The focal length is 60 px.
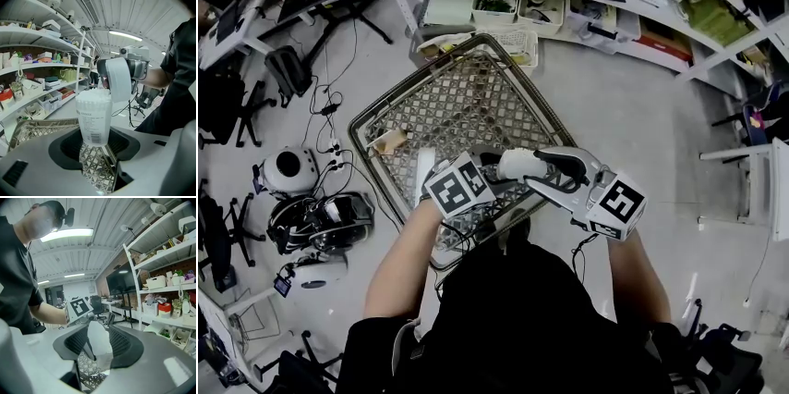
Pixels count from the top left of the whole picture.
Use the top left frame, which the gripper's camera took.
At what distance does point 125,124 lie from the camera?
4.430ft

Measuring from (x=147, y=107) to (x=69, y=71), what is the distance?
2.35 meters

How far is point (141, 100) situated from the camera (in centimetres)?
151.2

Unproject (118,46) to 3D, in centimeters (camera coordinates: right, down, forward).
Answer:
(145.0, -351.7, 311.3)

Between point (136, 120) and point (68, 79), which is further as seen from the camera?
point (136, 120)

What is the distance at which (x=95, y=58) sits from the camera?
6.584 feet

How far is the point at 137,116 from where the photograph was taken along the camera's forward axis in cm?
167.7

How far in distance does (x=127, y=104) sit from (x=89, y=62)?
2304mm

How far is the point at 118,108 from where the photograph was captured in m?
1.88

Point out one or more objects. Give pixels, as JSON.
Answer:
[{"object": "swab container", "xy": [93, 117]}]

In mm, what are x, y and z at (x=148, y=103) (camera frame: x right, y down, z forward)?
(1489, 151, 1398)

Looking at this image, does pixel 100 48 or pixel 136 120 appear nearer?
pixel 136 120

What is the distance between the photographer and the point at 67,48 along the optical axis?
1.03 metres

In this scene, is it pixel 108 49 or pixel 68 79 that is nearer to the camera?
pixel 68 79

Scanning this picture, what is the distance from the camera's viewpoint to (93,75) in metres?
2.28

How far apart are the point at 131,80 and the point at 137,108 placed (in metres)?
2.18

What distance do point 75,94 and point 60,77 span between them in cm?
68.5

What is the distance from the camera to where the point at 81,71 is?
7.614 ft
